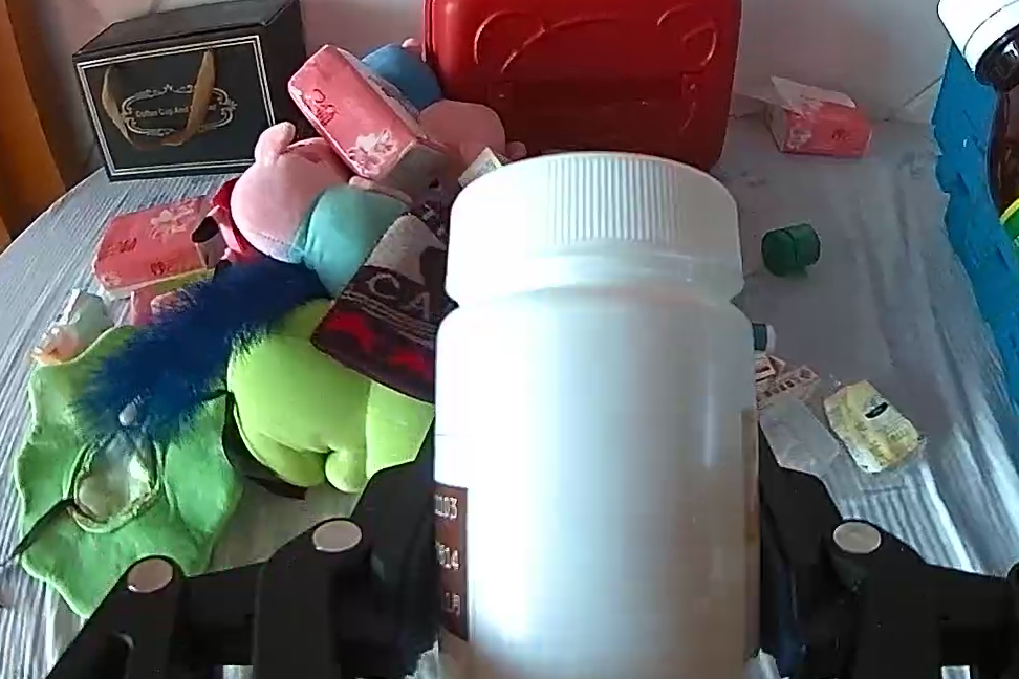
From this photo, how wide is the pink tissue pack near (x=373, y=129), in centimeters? about 5.9 cm
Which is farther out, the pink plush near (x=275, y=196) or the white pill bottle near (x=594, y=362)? the pink plush
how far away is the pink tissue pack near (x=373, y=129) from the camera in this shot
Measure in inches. about 16.6 in
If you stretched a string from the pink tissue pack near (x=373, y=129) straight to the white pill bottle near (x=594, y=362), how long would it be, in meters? about 0.383 m
